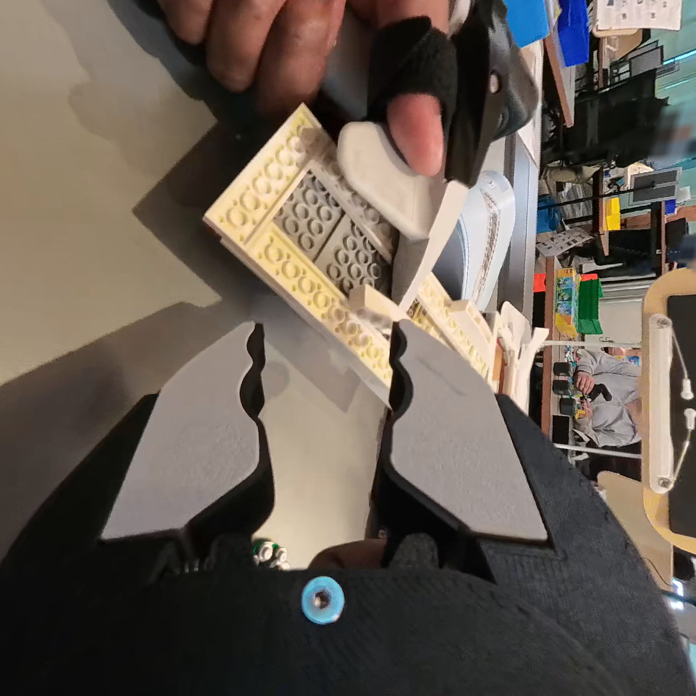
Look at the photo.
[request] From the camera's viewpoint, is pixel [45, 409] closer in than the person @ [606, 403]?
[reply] Yes.
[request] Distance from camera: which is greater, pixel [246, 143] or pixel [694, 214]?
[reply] Pixel [694, 214] is more distant.
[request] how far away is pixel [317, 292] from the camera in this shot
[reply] 0.137 meters, roughly.
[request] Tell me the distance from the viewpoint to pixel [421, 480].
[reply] It's roughly 0.071 meters from the lens.
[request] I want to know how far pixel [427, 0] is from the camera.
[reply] Around 0.121 meters.
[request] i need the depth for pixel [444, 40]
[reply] About 0.118 meters.
